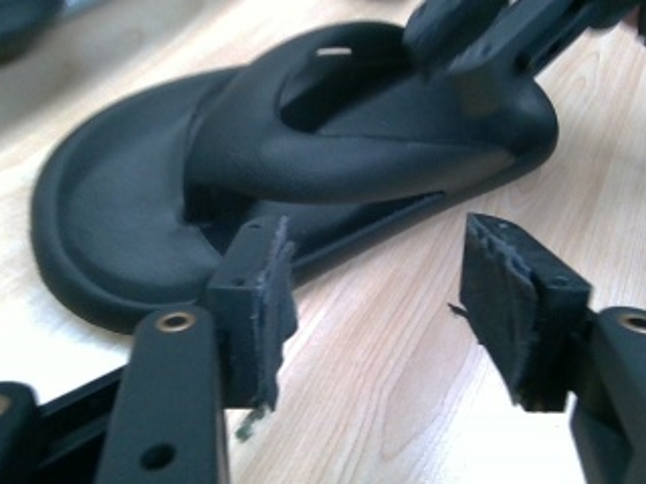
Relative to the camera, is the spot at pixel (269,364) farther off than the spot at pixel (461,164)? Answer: no
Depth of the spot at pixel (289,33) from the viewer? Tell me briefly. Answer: Maybe 26.9 centimetres.
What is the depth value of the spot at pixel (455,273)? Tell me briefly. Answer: 21.9 centimetres or so.
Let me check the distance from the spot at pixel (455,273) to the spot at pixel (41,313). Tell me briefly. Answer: About 17.9 centimetres.
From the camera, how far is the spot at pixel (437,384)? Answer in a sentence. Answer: The spot at pixel (437,384) sits about 18.9 centimetres away.
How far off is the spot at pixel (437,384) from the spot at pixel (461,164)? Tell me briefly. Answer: About 9.6 centimetres.
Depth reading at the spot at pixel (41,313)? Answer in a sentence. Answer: It's about 16.2 centimetres away.
